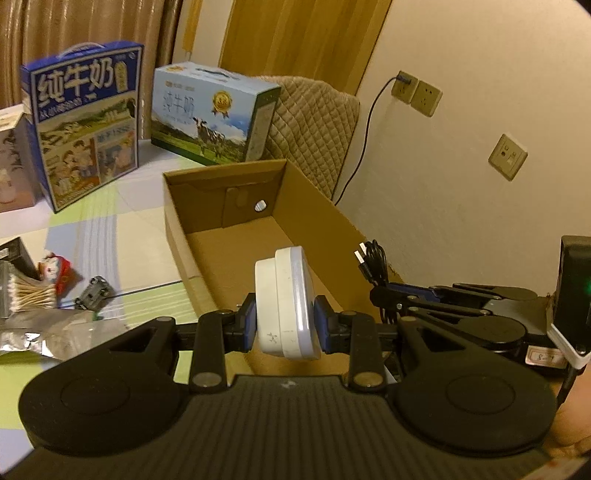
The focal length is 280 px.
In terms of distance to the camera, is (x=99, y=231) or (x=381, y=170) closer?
(x=99, y=231)

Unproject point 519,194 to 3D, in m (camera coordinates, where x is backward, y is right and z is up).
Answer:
(-0.499, 0.571, 0.097)

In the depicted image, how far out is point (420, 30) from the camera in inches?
23.31

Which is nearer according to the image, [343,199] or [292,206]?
[292,206]

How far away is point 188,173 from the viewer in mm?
370

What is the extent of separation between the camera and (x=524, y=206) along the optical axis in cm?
49.1

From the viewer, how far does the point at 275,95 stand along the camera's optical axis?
1.822ft

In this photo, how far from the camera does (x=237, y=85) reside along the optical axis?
1.603 feet

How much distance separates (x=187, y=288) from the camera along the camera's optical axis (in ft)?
1.14

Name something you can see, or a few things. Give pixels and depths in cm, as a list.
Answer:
- small figurine (59, 271): 28.4 cm
- open cardboard box (236, 255): 44.9 cm
- black clip (96, 292): 30.6 cm

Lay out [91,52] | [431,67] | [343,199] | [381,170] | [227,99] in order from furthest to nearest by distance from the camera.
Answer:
[343,199] > [381,170] > [431,67] > [227,99] > [91,52]

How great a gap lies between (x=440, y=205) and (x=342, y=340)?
751mm

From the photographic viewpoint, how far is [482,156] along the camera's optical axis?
566 mm

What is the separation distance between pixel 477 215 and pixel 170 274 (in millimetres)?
732

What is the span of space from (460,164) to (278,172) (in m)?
0.52

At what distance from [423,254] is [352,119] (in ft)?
1.67

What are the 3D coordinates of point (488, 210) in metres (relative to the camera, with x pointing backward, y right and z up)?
(-0.585, 0.527, 0.061)

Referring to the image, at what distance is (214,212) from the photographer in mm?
449
